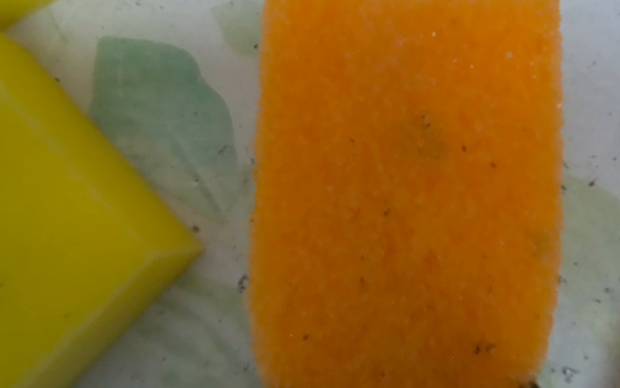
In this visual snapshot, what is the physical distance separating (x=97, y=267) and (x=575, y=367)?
0.359 feet

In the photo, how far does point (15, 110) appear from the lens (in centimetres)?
9.5

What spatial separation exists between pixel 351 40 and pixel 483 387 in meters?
0.07

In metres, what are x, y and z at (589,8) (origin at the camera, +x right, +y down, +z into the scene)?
(0.078, -0.049, 0.100)

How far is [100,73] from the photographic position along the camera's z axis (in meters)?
0.12

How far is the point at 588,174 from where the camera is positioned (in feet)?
0.32

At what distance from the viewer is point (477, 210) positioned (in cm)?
8.2

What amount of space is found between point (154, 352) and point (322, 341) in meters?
0.05

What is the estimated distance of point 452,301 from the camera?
82mm

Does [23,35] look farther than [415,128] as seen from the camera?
Yes

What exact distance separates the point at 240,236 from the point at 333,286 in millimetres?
35

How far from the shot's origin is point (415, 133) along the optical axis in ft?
0.28

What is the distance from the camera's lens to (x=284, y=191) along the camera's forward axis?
0.09m

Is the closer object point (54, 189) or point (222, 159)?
point (54, 189)

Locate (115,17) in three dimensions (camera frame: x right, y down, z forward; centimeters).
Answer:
(-4.9, -4.4, 12.1)

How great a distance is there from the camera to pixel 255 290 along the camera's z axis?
0.295ft

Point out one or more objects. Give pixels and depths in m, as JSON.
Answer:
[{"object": "held orange sponge", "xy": [405, 180], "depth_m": 0.085}]
